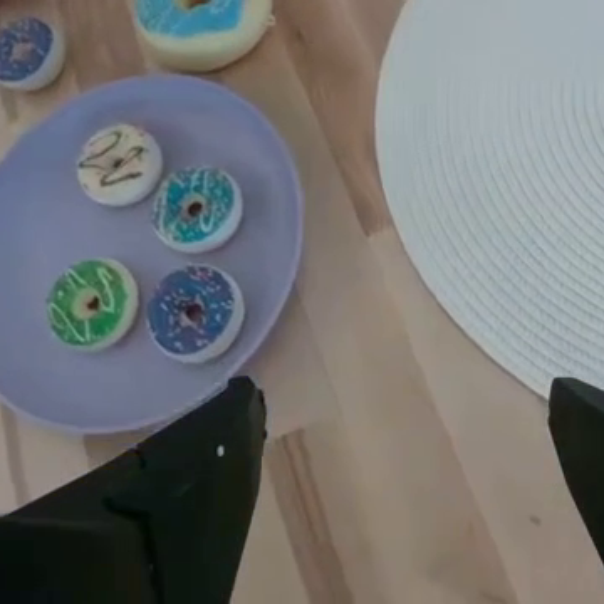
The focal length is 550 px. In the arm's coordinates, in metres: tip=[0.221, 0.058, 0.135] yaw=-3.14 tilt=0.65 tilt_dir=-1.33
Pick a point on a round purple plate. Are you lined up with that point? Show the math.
Round purple plate: pixel (118, 388)
Spot straight below the gripper: (438, 428)
Gap right in the image ≈ -0.156 m
Gap up in the image ≈ 0.019 m
Image right, in the arm's axes = (cos(yaw), sin(yaw)) = (cos(-3.14), sin(-3.14)) = (-1.000, -0.002)
Image up, in the arm's axes = (-sin(yaw), cos(yaw)) = (0.002, -1.000)
Move = gap right · image right + gap up · image up = -0.156 · (-1.000, -0.002) + 0.019 · (0.002, -1.000) = (0.156, -0.019) m
Target = tip + move = (0.221, 0.058) + (0.156, -0.019) = (0.377, 0.039) m
Length of the move = √(0.156² + (-0.019)²) = 0.157 m
Lined up (within 0.02 m)? 0.157 ≥ 0.02, so no
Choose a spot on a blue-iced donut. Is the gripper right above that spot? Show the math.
Blue-iced donut: pixel (197, 301)
Spot straight below the gripper: (438, 428)
Gap right in the image ≈ -0.115 m
Gap up in the image ≈ 0.061 m
Image right, in the arm's axes = (cos(yaw), sin(yaw)) = (cos(-3.14), sin(-3.14)) = (-1.000, -0.002)
Image up, in the arm's axes = (-sin(yaw), cos(yaw)) = (0.002, -1.000)
Move = gap right · image right + gap up · image up = -0.115 · (-1.000, -0.002) + 0.061 · (0.002, -1.000) = (0.115, -0.061) m
Target = tip + move = (0.221, 0.058) + (0.115, -0.061) = (0.336, -0.003) m
Length of the move = √(0.115² + (-0.061)²) = 0.130 m
Lined up (within 0.02 m)? 0.130 ≥ 0.02, so no
